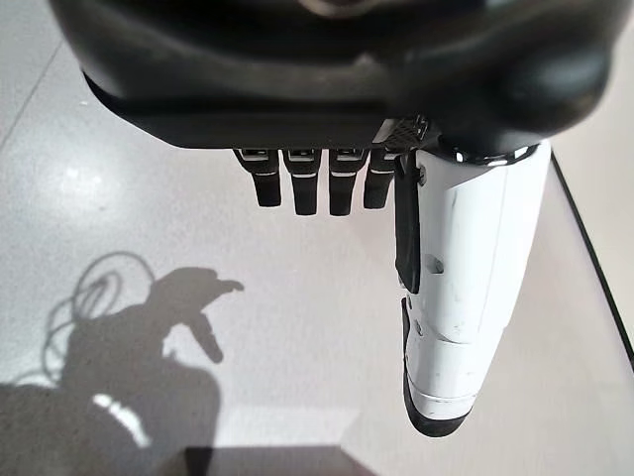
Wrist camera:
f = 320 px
How far does the surface at <289, 411> sit from the surface at <528, 455>? (in millimetres) Reply in plain English. Answer: Straight line: 626 millimeters.
How far does the surface at <599, 297> sit from the surface at <600, 270>? (in millimetres) Reply in plain English. Answer: Straight line: 106 millimeters.
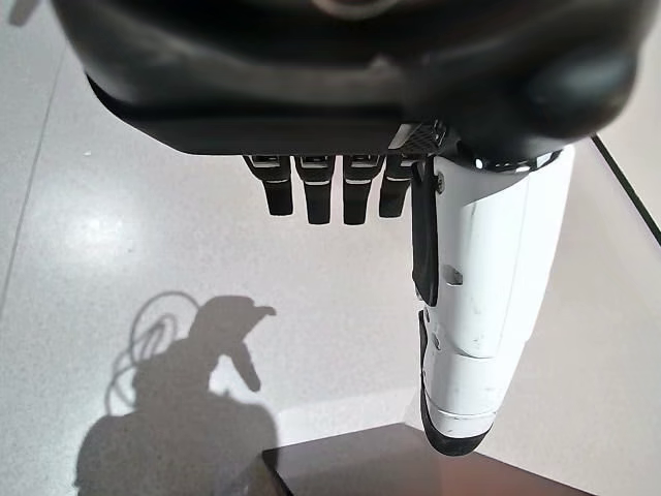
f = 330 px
How far does the surface at <619, 174> sit from the surface at <37, 431>? (in millimetres) Reply in plain English. Answer: Straight line: 1615 millimeters.
How far does the surface at <247, 315> sit from the surface at <57, 421>? (in millimetres) Reply in plain English. Answer: Straight line: 271 millimeters.
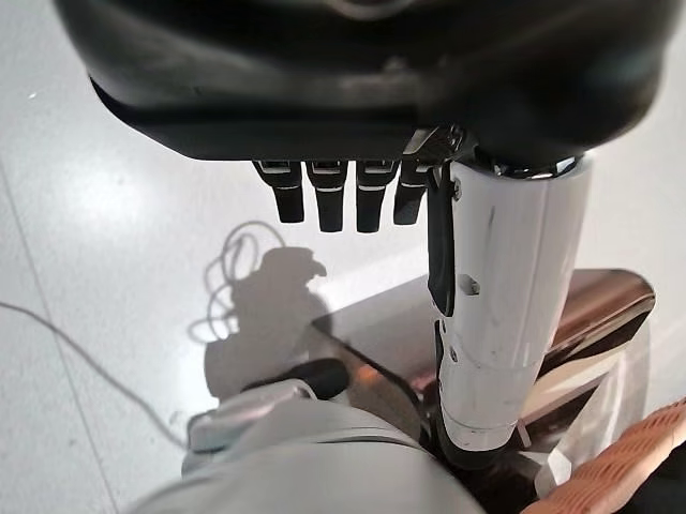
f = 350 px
How far does the surface at <244, 220> sit from the surface at <55, 454>? (in millimetres) Reply in plain English. Answer: Straight line: 418 millimeters.
How far does the surface at <105, 241> sit from the surface at <653, 267>? (in millimetres) Reply in plain English. Answer: Straight line: 1104 millimeters.
